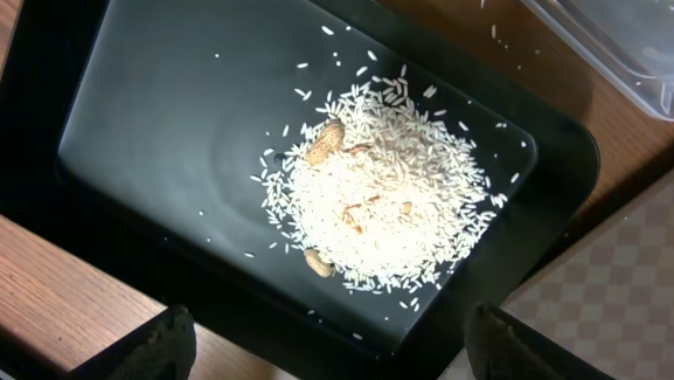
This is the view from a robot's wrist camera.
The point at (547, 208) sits 0.193 m from the camera.
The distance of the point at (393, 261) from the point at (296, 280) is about 0.062 m.
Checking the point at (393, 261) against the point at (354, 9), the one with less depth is the point at (354, 9).
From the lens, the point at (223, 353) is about 0.261 m away.
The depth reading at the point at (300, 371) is 0.211 m.
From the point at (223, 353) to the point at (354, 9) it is 0.233 m.
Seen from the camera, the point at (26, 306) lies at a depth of 0.263 m.
